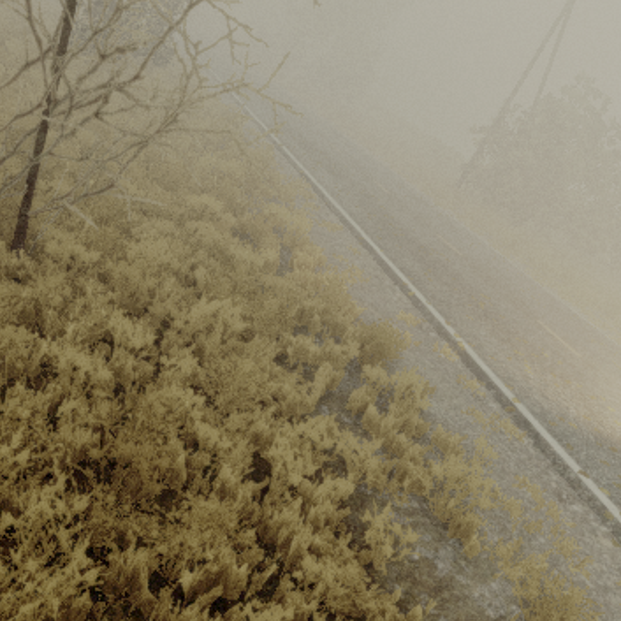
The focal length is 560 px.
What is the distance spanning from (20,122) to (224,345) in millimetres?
6248

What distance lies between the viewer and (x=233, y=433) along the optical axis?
5.38 meters

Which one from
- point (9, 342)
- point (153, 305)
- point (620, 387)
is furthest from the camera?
point (620, 387)

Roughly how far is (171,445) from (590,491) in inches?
219

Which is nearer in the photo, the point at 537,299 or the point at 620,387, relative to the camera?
the point at 620,387

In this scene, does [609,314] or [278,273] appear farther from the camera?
[609,314]

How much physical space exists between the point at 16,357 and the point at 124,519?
2082mm

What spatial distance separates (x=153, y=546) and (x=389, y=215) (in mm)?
13945

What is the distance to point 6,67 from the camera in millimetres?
14046

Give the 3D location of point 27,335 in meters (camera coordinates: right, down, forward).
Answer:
(-2.65, 0.23, 5.31)

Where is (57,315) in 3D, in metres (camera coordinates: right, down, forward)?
(-2.62, 0.05, 5.85)

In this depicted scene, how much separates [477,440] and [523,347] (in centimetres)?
489

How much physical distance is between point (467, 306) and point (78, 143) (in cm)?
850

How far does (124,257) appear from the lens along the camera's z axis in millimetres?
7363

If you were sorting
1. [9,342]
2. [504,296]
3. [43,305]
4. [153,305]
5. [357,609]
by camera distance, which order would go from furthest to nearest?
[504,296] > [153,305] > [43,305] > [9,342] > [357,609]

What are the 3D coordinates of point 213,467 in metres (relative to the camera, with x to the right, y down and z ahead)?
(-0.87, 1.41, 5.06)

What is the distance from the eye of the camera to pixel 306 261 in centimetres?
1010

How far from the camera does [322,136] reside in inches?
1033

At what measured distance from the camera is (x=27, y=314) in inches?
232

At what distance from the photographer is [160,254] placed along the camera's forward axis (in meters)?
7.56

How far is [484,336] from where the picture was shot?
423 inches

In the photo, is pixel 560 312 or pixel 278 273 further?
pixel 560 312
